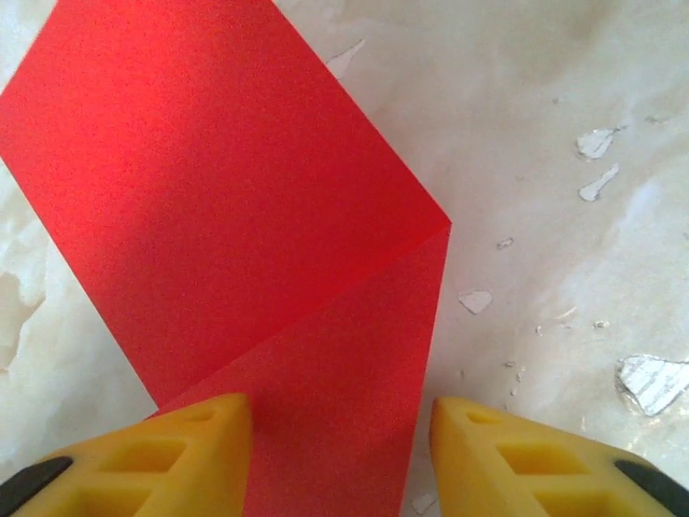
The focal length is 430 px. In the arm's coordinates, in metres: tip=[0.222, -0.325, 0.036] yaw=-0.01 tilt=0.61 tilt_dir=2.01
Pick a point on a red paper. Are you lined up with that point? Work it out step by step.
Red paper: at (254, 247)
Where the gripper would land, going straight down: (342, 415)
Gap right in the image ~ -0.022 m
Gap up in the image ~ 0.039 m
Image right, in the arm's axes = (cos(yaw), sin(yaw)) = (cos(-0.01), sin(-0.01)) = (1.000, -0.010)
Image up, in the arm's axes = (-sin(yaw), cos(yaw)) = (0.010, 1.000)
Move = gap right * image right + gap up * image up = -0.022 * (1.000, -0.010) + 0.039 * (0.010, 1.000) = (-0.022, 0.039) m
Goal = tip + move = (0.222, -0.325) + (-0.022, 0.039) = (0.200, -0.286) m
Distance to move = sqrt((-0.022)**2 + 0.039**2) = 0.045 m
Lined up (within 0.02 m)? 0.045 >= 0.02, so no
